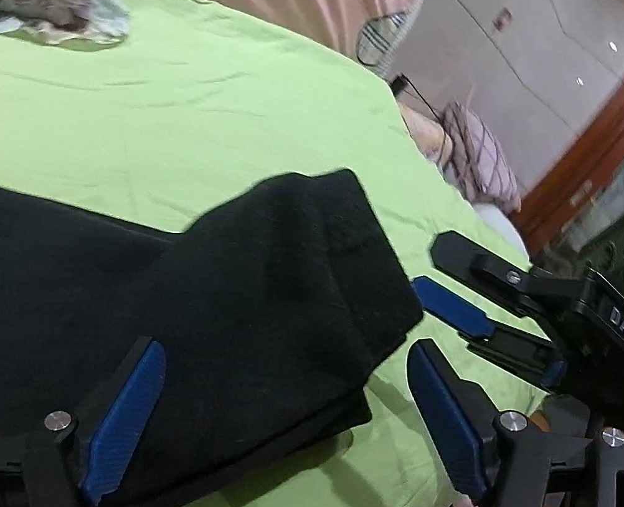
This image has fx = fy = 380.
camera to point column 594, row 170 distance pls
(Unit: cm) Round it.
169 centimetres
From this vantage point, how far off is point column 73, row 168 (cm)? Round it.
27 centimetres
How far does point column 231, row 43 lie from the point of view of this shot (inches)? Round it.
22 inches
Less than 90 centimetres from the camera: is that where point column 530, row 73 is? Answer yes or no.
no
